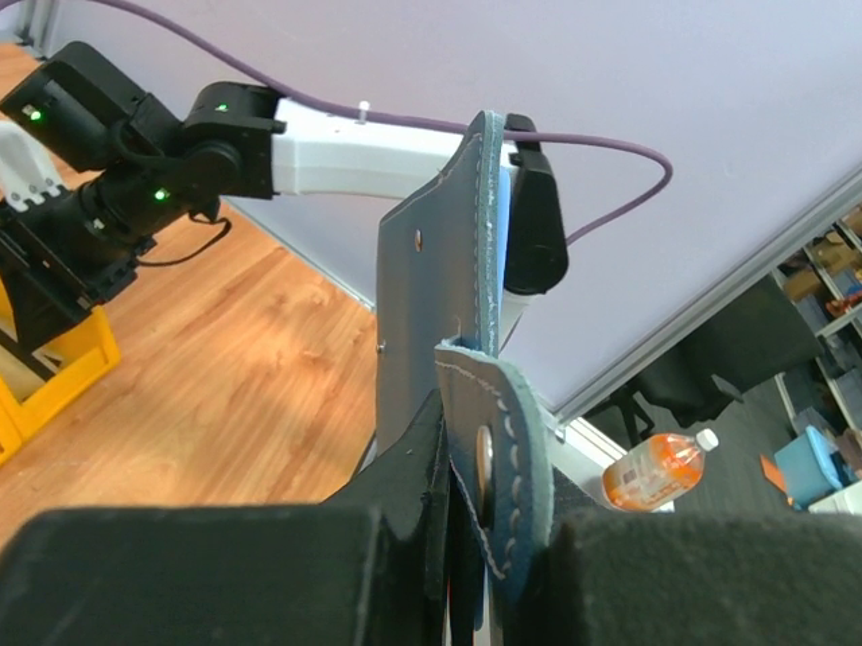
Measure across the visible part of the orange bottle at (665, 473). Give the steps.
True size ≈ 9.8 cm
Edges: (645, 440), (678, 494)
Size in the image = √((678 - 645)² + (494 - 440)²) = 63 px
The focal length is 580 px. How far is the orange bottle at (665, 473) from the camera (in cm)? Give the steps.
Distance from the camera = focal length × true size / size in the image = 580 × 9.8 / 63 = 90.2 cm
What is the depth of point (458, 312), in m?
0.126
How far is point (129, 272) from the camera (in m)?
0.484
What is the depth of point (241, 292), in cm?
76.9
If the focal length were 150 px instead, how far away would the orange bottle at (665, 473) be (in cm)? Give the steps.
Distance from the camera = focal length × true size / size in the image = 150 × 9.8 / 63 = 23.3 cm
